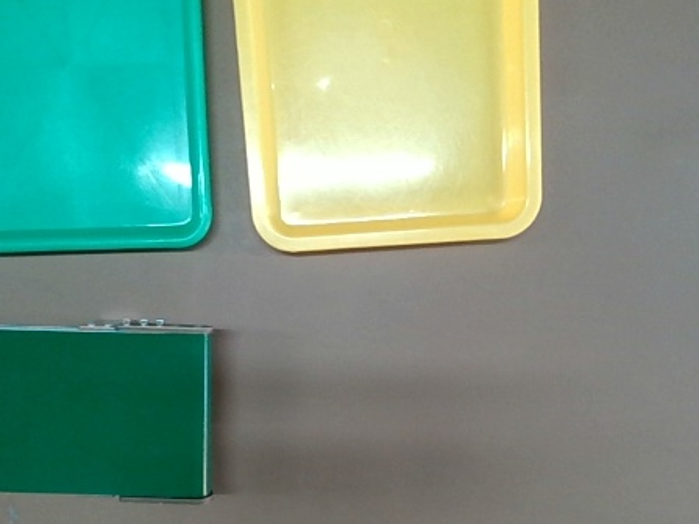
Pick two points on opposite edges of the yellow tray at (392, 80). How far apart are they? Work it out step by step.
Physical span ≈ 26.6 cm
Edges: (244, 111), (539, 106)
Apparent span = √((539 − 244)² + (111 − 106)²) = 295 px
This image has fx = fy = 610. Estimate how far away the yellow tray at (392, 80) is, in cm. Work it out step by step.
Distance = focal length × physical span / apparent span = 610 × 26.6 / 295 = 55.0 cm
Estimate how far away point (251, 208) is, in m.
0.572
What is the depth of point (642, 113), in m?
0.561
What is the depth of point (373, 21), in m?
0.548
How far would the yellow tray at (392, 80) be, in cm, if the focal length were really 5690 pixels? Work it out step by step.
Distance = focal length × physical span / apparent span = 5690 × 26.6 / 295 = 513.1 cm
